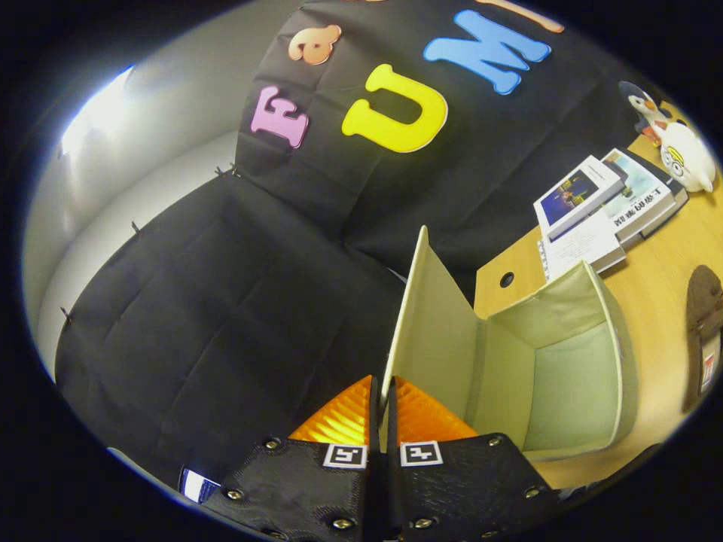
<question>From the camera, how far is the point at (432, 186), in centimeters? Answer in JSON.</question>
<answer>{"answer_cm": 74.2}</answer>
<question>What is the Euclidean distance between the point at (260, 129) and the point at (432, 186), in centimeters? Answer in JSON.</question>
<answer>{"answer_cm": 74.8}</answer>
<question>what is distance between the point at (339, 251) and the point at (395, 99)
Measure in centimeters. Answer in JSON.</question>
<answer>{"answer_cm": 70.0}</answer>
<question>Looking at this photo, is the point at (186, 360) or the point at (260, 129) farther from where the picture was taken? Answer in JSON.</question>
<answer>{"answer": "point at (260, 129)"}</answer>
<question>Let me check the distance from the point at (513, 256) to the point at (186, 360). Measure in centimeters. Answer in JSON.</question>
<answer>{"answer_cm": 112.4}</answer>
